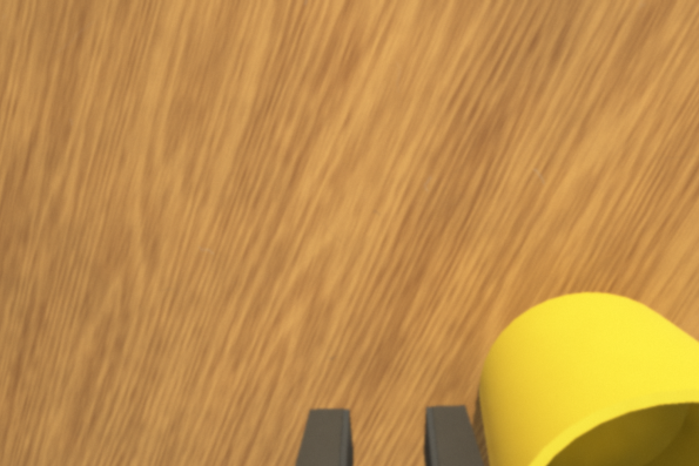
Prompt: Compute the lateral displacement of the mug from the center of the fingertips.
Response: 10.5 centimetres right

Prompt: The surface at <493, 28> vs. the surface at <7, 400> — which is nearer the gripper?
Response: the surface at <493, 28>

Prompt: how much further forward from fingertips to the mug
Response: roughly 4.0 centimetres

